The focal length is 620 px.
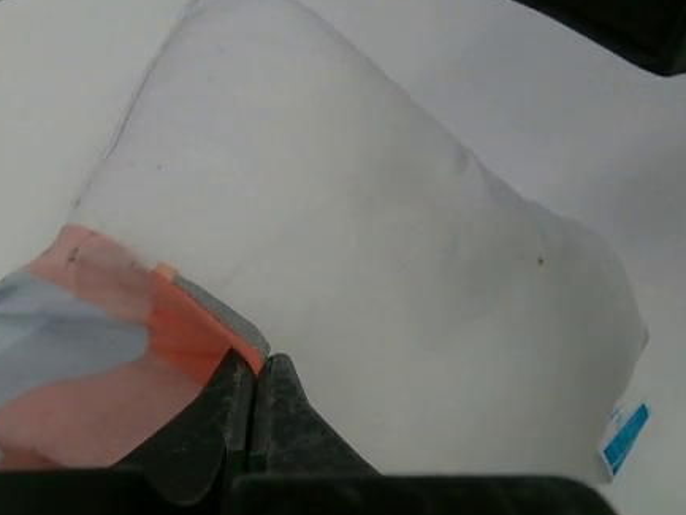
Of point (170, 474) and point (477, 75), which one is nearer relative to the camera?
point (170, 474)

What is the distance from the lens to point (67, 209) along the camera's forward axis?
1.447 feet

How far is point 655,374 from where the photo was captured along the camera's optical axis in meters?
0.454

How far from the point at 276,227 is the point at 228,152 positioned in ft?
0.133

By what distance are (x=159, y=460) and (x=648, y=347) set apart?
1.498 ft

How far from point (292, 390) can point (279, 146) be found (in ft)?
0.632

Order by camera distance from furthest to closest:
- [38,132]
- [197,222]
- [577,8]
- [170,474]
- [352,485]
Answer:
[38,132]
[197,222]
[577,8]
[170,474]
[352,485]

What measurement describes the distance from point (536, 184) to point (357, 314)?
27.9 centimetres

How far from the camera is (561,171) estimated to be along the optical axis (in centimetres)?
51.7

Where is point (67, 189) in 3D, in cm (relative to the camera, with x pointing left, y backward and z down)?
(20.5, -44.8, -5.1)

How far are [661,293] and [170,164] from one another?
385 millimetres

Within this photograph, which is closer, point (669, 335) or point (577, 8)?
point (577, 8)

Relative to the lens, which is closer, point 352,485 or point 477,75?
point 352,485

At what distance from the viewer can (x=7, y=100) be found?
0.472 metres

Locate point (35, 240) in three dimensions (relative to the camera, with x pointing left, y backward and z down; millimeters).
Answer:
(221, -428, -13)

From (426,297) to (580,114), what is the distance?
0.324 meters

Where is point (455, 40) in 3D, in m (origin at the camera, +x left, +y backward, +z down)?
(-0.096, -0.558, -0.188)

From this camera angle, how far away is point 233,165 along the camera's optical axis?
281 millimetres

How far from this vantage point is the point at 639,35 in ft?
0.554

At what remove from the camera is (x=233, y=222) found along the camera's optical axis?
0.902 feet

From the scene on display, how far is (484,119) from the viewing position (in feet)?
1.729

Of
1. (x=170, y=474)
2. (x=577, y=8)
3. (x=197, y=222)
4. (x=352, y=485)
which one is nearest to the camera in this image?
(x=352, y=485)

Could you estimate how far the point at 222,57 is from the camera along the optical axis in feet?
0.986
